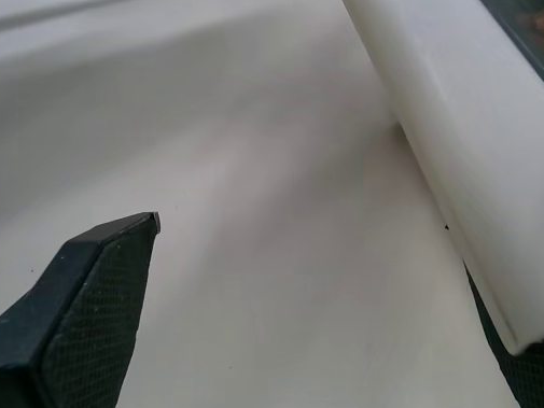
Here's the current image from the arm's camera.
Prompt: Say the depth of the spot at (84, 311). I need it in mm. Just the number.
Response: 67

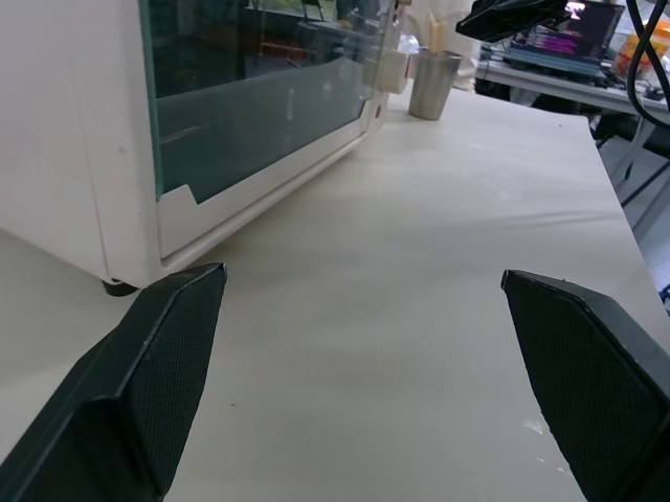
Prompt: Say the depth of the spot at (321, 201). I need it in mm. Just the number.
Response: 341

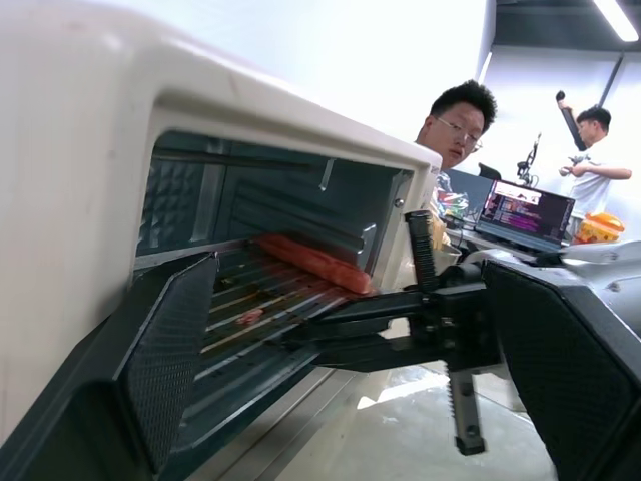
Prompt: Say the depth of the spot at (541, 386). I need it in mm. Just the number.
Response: 76

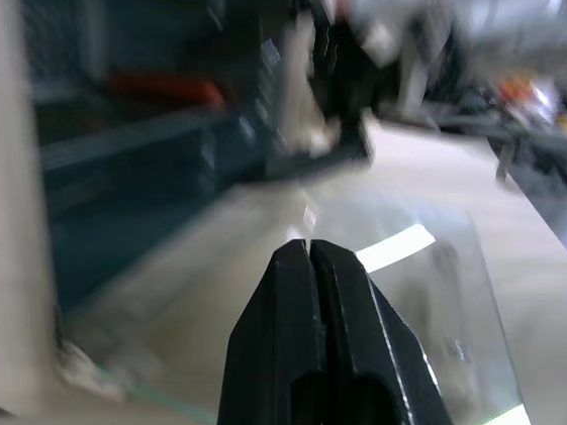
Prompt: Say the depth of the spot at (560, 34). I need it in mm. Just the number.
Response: 224

